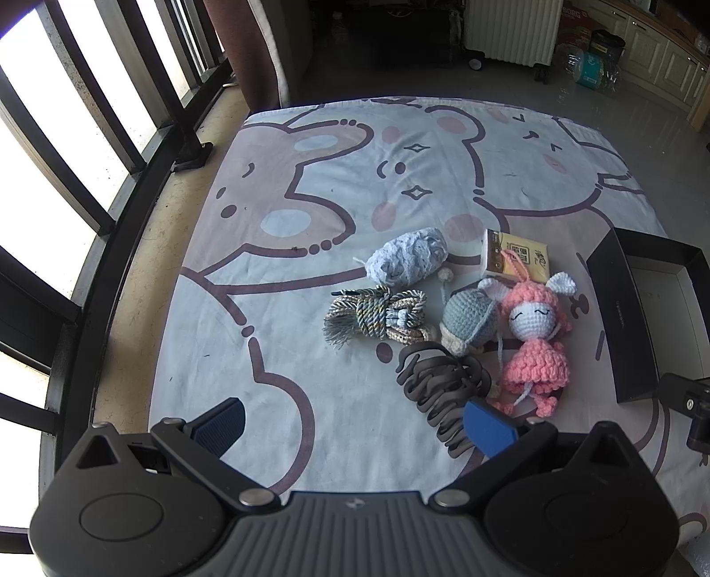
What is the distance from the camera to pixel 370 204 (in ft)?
1.271

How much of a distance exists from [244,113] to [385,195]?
53.2cm

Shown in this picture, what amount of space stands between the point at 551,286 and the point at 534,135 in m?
0.349

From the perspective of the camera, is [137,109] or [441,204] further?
[137,109]

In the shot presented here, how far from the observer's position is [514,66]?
2.925 ft

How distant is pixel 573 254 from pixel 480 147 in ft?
0.719

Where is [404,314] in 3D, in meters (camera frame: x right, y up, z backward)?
(0.043, 0.008, -0.283)

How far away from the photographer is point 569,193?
37.6cm

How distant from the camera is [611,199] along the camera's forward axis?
371 mm

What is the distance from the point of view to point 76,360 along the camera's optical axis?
28.8 cm

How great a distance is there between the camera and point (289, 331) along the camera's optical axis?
0.330m

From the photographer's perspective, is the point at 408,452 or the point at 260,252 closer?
the point at 408,452

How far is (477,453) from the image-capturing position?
0.261 meters

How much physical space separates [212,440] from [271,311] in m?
0.249

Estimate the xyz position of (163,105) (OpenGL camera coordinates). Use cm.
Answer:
(-34.5, 39.6, -42.8)

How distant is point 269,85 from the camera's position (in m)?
0.511

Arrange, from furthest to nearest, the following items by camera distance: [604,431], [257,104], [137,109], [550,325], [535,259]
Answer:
1. [257,104]
2. [137,109]
3. [535,259]
4. [550,325]
5. [604,431]

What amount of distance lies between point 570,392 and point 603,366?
0.185 feet

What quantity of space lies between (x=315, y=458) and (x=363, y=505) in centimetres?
23.6

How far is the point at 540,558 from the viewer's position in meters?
0.038

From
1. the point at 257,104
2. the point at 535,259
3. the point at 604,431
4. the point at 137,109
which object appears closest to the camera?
the point at 604,431

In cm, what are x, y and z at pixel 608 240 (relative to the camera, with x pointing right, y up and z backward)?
(27.9, 9.1, -27.6)
